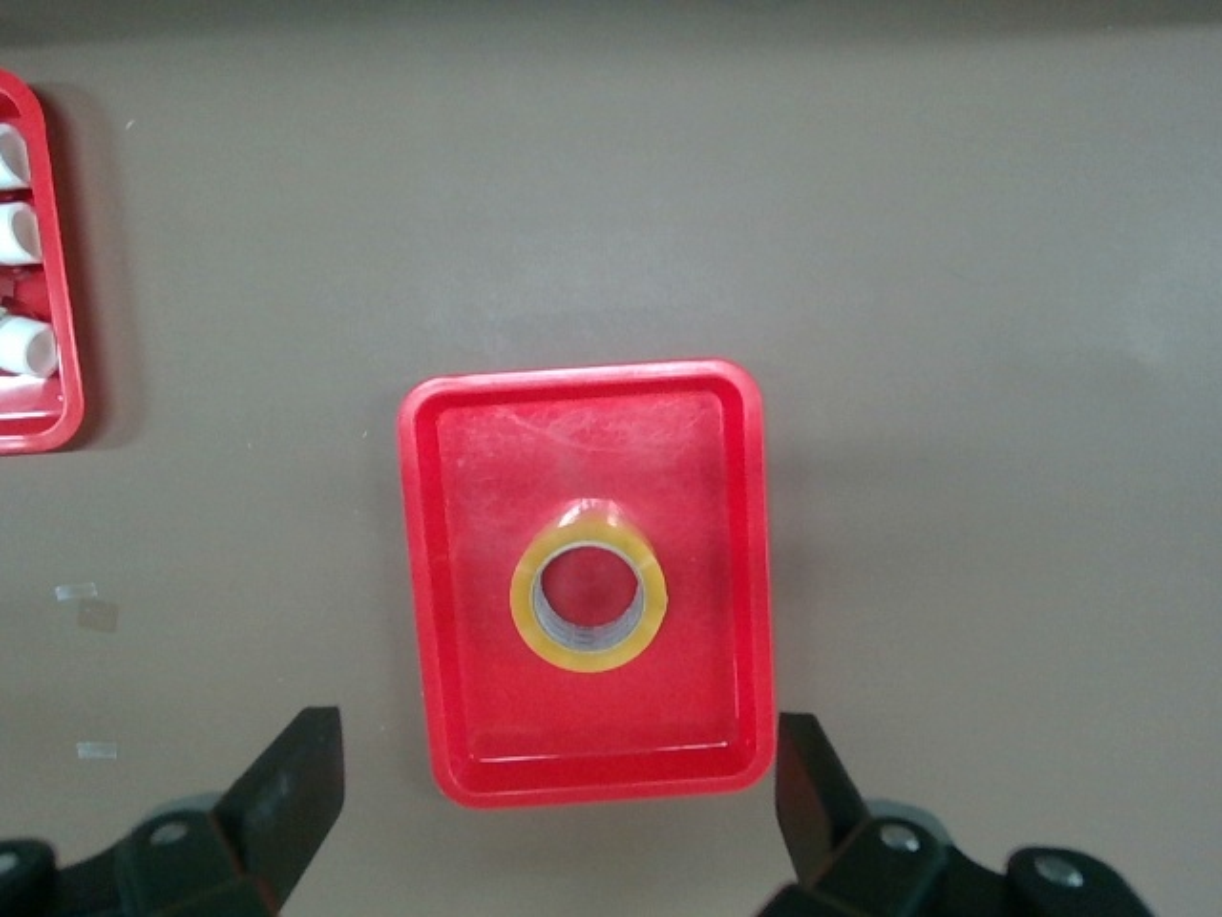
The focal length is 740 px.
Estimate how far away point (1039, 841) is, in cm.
60.9
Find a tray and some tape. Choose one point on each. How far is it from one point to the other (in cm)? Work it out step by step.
Tray: pixel (455, 574), depth ~ 57.5 cm
Tape: pixel (589, 604), depth ~ 58.0 cm
Difference across the image ~ 10.7 cm
Depth difference = 58.0 - 57.5 = 0.5 cm
Straight-line distance = sqrt(difference across the image**2 + depth difference**2) = sqrt(10.7**2 + 0.5**2) = 10.7 cm
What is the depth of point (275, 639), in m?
0.582
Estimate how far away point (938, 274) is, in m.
0.556
